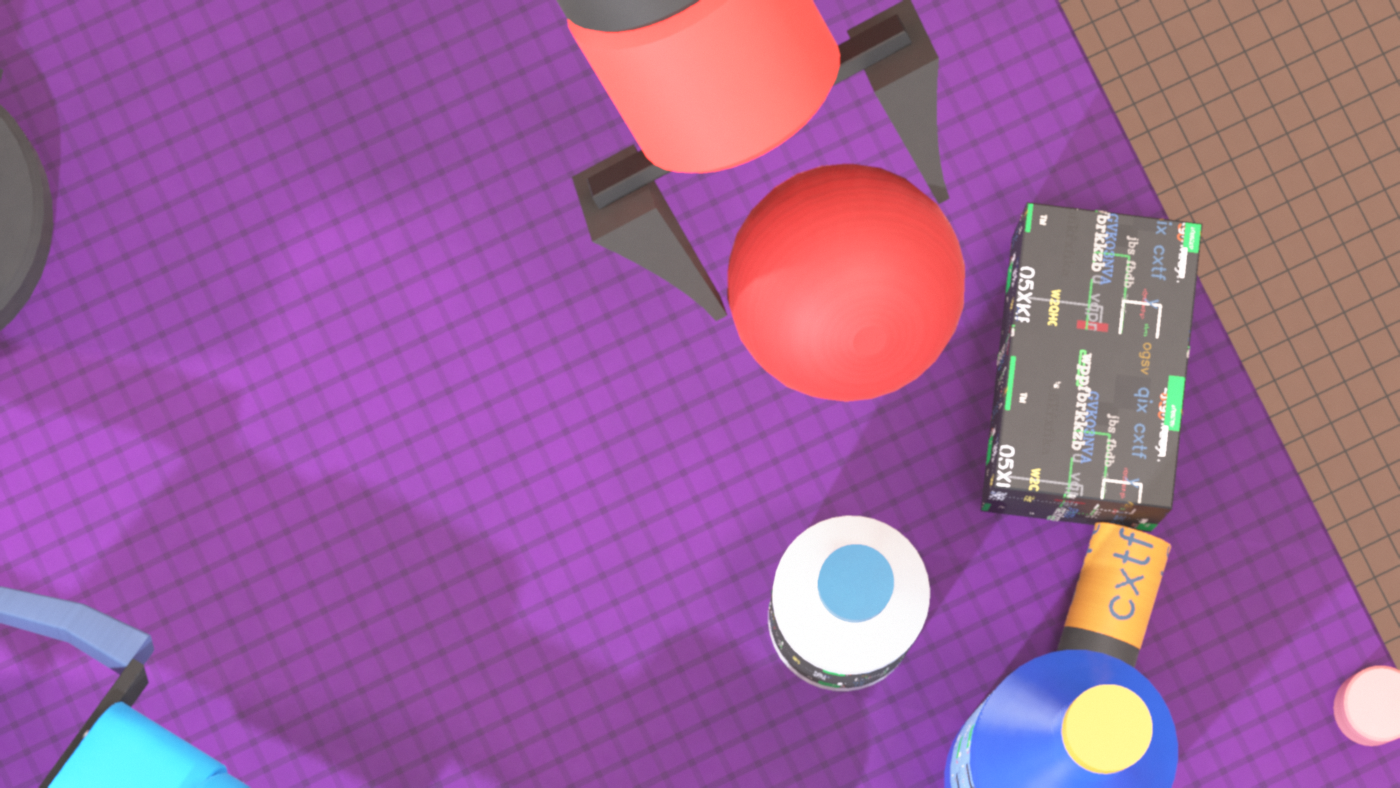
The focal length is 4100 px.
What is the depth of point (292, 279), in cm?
175.8
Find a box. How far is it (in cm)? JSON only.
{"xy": [1092, 367], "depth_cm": 167.5}
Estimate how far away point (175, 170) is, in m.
1.765
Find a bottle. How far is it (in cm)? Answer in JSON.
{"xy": [1067, 729], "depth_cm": 142.9}
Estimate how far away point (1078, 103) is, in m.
1.772
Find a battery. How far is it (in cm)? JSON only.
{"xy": [1115, 592], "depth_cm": 170.6}
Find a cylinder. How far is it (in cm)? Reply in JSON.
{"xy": [1370, 706], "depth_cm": 170.3}
